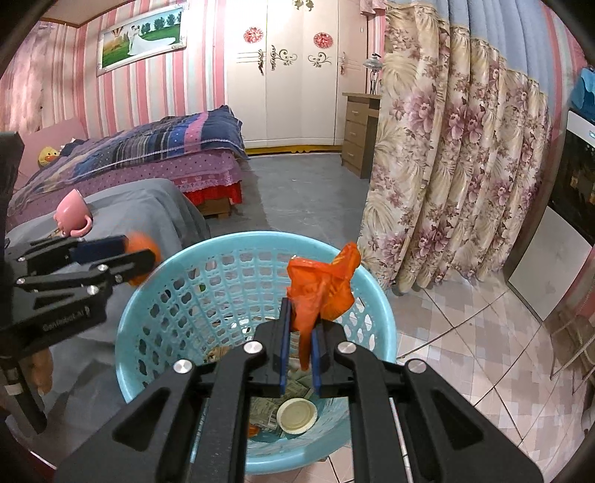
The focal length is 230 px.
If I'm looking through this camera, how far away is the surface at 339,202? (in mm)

1499

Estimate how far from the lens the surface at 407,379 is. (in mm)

57

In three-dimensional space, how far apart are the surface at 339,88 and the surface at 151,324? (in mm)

2765

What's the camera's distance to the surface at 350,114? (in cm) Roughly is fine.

180

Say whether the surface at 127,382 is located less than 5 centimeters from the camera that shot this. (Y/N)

N

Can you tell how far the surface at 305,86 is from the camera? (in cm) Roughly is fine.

206

